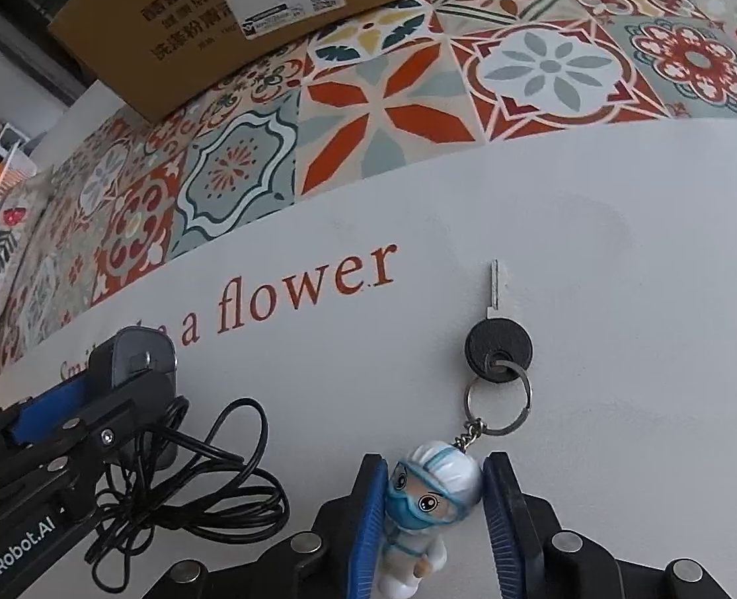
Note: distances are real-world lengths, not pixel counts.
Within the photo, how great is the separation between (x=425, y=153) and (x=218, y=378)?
0.136 meters

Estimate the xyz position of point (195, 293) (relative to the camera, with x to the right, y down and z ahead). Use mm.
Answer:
(-91, -6, 200)

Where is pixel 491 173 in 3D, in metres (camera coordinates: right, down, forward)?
(0.048, -0.053, 0.157)

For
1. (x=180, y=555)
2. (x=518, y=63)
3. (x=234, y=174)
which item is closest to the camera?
(x=180, y=555)

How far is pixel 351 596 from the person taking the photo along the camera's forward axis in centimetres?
5.9

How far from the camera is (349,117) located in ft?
0.664

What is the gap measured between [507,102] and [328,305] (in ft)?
0.407

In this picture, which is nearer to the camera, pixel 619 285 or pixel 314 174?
pixel 619 285

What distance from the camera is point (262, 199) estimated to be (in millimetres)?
203

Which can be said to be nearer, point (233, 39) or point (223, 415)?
point (223, 415)

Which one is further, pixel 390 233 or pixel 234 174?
pixel 234 174

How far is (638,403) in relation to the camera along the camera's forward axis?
0.348 feet

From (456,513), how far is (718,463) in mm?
91

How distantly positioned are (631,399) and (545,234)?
6.7 centimetres

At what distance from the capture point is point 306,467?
14.3cm

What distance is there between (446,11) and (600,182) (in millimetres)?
172

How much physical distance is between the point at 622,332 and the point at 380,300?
8.9 cm

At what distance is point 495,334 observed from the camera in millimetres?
127

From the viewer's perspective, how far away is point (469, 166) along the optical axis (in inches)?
6.38

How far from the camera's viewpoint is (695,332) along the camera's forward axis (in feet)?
0.345

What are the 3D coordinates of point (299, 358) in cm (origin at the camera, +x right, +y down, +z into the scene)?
(-2.8, 2.3, 16.0)

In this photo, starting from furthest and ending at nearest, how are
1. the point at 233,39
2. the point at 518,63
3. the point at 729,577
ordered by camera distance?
1. the point at 233,39
2. the point at 518,63
3. the point at 729,577

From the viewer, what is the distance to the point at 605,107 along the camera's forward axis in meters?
0.149
